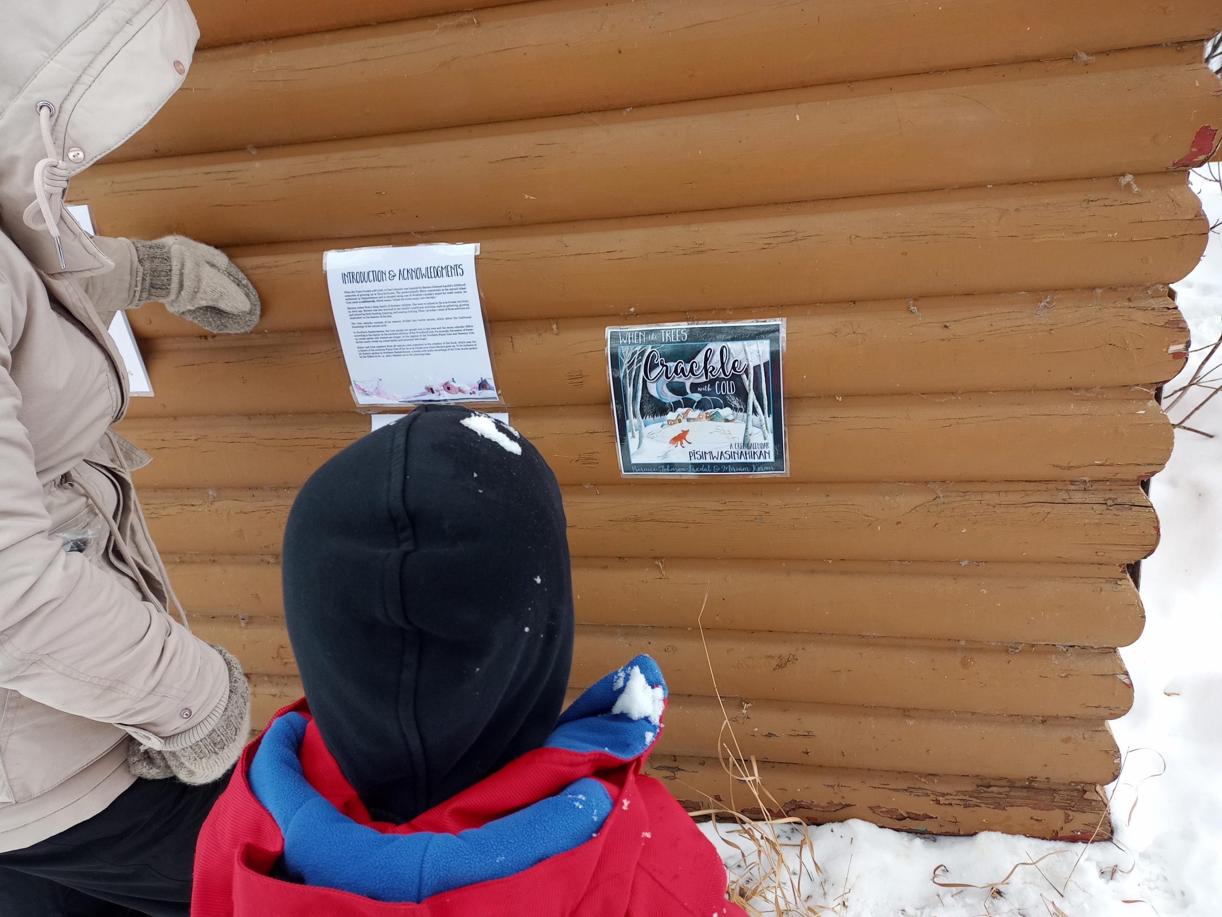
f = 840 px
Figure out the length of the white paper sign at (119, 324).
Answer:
Roughly 27.6cm
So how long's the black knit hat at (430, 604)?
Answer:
Roughly 26.6cm
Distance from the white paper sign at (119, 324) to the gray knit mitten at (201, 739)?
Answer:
Roughly 62.6cm
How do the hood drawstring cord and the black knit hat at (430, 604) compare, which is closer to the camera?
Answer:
The black knit hat
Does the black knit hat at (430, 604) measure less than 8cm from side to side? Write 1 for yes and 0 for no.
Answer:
0
